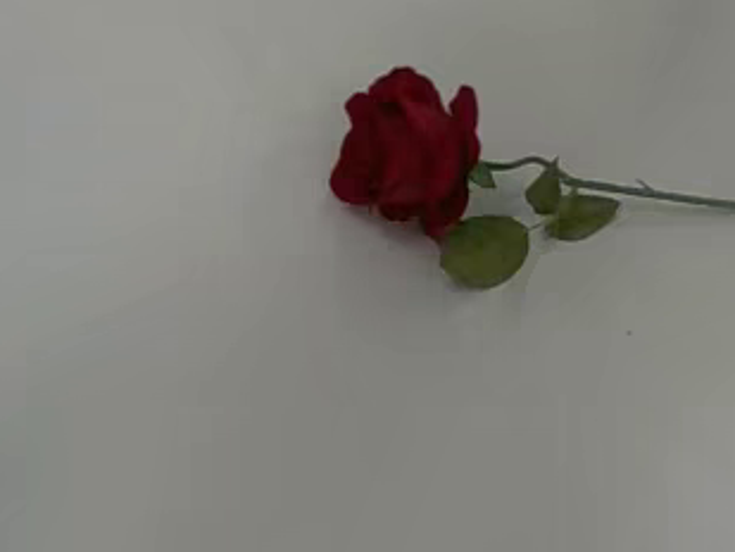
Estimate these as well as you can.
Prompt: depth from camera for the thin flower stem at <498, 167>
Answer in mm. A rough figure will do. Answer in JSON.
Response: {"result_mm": 555}

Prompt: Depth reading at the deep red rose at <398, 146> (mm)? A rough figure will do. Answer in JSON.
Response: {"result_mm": 491}

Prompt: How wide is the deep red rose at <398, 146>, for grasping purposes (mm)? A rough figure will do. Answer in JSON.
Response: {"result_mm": 71}

